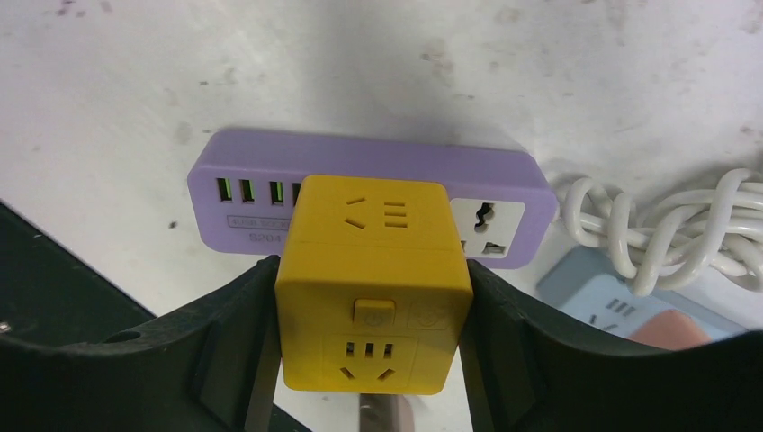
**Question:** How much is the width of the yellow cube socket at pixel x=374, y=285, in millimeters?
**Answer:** Around 54 millimeters

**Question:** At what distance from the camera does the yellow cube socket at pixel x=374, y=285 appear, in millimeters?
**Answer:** Around 108 millimeters

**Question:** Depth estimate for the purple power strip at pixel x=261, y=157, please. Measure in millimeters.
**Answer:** Around 163 millimeters

